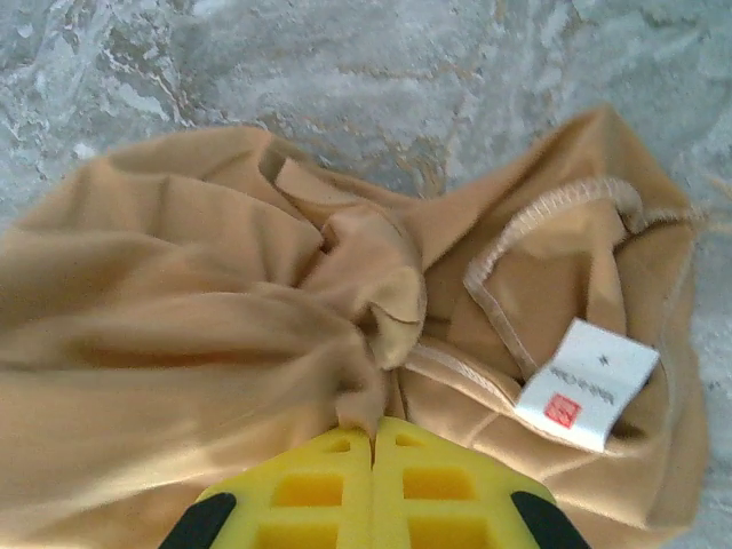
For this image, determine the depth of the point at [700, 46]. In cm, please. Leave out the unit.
15.2

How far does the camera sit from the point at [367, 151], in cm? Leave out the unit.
21.6

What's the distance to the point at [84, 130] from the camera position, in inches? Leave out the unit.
13.8

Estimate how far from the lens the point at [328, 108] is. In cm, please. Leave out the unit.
23.0

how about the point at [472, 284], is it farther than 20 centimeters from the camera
nope

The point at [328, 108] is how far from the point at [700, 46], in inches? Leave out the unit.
6.1

